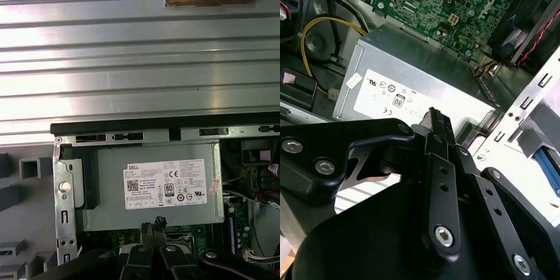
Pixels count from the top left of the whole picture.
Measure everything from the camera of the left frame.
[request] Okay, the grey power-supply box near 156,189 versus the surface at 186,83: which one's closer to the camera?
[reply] The grey power-supply box near 156,189
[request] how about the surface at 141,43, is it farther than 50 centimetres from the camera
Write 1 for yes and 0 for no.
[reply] 0
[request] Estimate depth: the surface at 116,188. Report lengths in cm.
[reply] Approx. 21.5 centimetres
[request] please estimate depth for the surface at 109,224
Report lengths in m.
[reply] Approx. 0.214 metres
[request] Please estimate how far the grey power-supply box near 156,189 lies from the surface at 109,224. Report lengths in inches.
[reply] Approx. 2.2 inches
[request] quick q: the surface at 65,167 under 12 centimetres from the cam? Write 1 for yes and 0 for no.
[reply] 0
